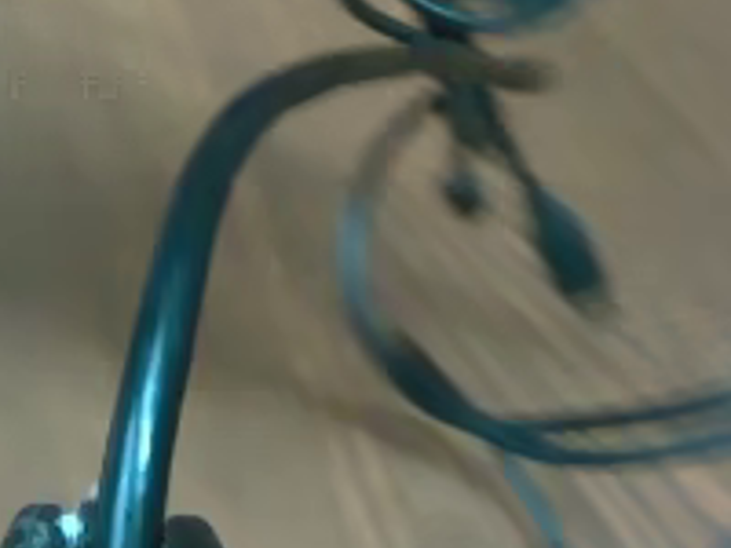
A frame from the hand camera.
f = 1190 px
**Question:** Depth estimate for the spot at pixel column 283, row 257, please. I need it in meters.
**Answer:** 0.482 m

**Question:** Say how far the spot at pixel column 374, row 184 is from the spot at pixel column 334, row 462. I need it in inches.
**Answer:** 5.5 in

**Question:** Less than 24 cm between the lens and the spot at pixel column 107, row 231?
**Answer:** no

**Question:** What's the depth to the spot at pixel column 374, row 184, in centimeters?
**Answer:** 51.8 cm

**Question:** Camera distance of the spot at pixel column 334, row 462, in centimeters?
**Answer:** 42.5 cm

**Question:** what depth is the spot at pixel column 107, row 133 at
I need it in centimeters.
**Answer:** 51.1 cm

